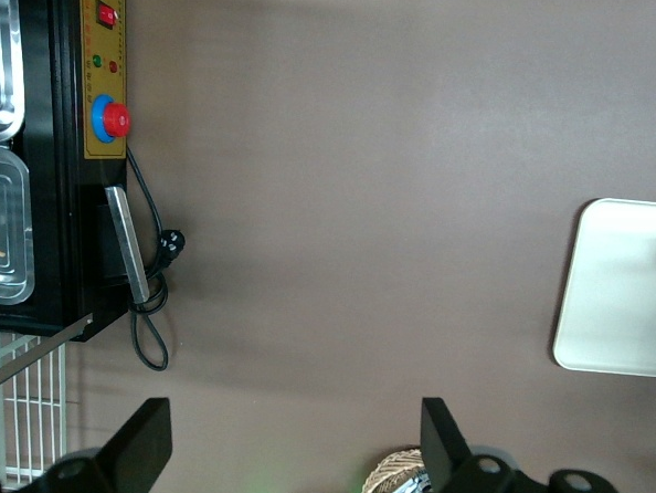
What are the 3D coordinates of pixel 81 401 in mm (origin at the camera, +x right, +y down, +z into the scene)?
(-397, 250, 696)

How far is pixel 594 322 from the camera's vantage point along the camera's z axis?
0.610 meters

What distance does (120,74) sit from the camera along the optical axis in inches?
21.93

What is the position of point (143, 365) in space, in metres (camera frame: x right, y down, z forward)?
(-0.290, 0.186, 0.677)

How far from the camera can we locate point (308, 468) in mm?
692

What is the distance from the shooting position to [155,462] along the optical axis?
12.6 cm

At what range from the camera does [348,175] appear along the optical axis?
23.40 inches

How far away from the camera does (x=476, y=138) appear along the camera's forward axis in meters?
0.574

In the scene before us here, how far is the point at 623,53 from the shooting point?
1.778ft

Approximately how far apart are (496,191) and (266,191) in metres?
0.320

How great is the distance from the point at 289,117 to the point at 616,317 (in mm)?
549

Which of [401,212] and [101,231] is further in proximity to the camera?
[401,212]

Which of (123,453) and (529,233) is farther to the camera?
(529,233)

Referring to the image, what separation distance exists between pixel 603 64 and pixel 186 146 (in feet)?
1.860

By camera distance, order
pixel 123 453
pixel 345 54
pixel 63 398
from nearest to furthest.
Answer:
pixel 123 453
pixel 345 54
pixel 63 398

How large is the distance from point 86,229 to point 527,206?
1.848 ft

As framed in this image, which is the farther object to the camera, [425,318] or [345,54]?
[425,318]

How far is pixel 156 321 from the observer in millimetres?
658

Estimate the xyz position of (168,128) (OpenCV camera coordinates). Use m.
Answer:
(-0.219, -0.162, 0.596)

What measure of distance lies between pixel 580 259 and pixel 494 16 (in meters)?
0.349

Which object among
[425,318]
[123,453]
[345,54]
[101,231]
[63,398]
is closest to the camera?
[123,453]

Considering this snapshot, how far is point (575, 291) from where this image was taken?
604 mm

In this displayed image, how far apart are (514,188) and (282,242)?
33.3 centimetres
